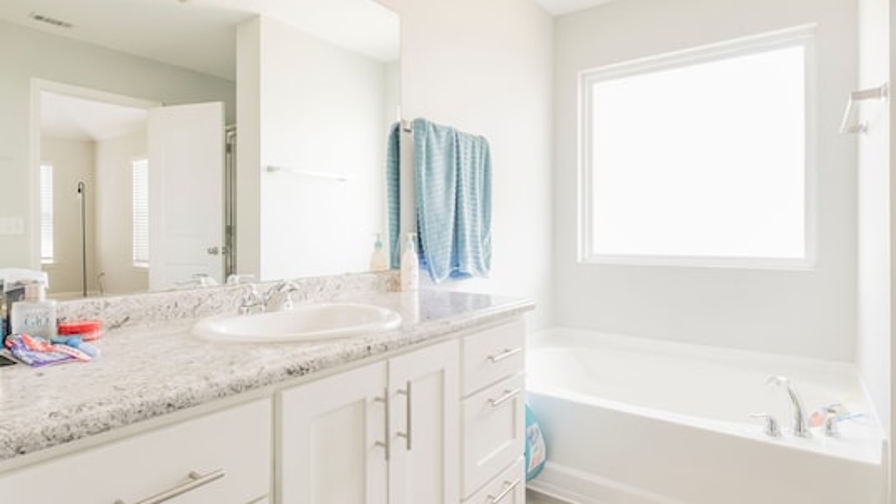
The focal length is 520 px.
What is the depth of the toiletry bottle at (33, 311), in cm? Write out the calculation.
Opposite edges: (34, 282), (34, 337)
True span ≈ 11.3 cm
Span in the image = 337 - 282 = 55 px
Distance from the camera = focal length * true span / span in the image = 520 * 11.3 / 55 = 106.8 cm
